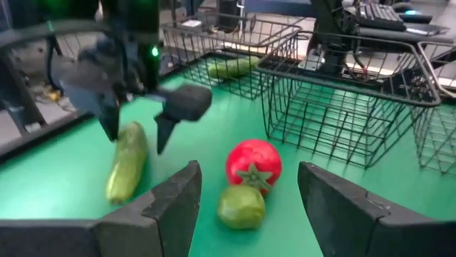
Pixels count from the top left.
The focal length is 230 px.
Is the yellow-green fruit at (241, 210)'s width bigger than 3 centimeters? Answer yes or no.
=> Yes.
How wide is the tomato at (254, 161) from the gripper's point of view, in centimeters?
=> 6.5 centimeters.
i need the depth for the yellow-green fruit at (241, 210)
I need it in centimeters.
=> 23.8 centimeters.
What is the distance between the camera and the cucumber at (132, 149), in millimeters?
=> 298 millimeters.
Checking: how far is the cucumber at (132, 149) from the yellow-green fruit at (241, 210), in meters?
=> 0.162 meters.
